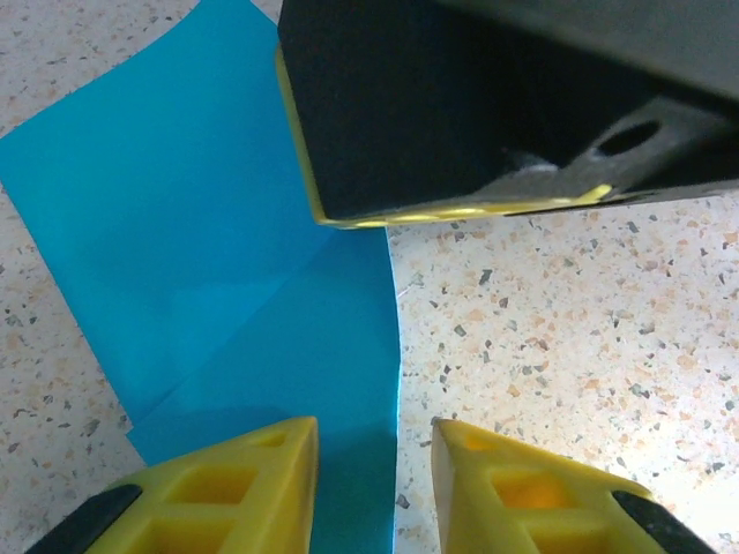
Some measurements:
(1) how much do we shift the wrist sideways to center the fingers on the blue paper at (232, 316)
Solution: Just about 1.6 in to the left.
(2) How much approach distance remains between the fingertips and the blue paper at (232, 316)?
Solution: Something like 1.6 in.
